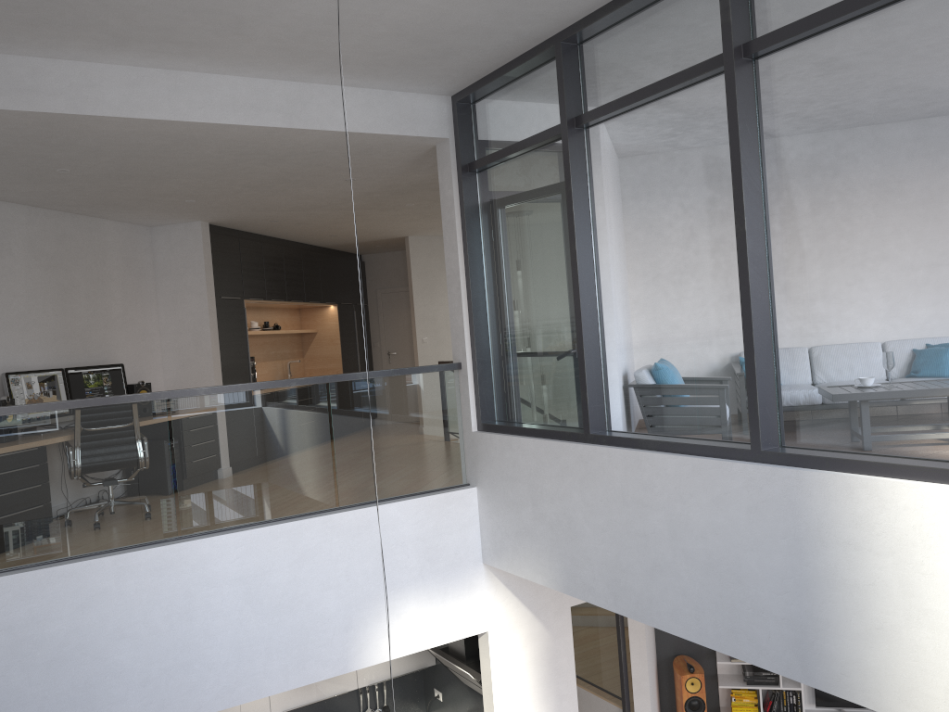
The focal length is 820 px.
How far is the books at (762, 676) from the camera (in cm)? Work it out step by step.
Endpoints: (742, 674), (778, 675)
Actual size ≈ 37.8 cm
Size in the image = √((778 − 742)² + (675 − 674)²) = 36 px
Distance from the camera = focal length × actual size ÷ size in the image = 820 × 37.8 ÷ 36 = 861.0 cm
